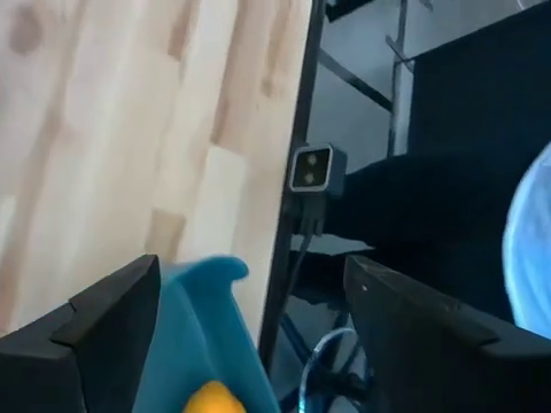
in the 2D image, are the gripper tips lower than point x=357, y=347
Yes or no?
no

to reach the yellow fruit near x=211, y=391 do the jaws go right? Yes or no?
no

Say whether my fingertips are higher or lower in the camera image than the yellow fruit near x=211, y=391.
higher

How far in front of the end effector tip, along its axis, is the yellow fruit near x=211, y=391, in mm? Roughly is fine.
around 126 millimetres

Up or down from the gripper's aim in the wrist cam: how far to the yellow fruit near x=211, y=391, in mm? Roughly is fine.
176 millimetres down

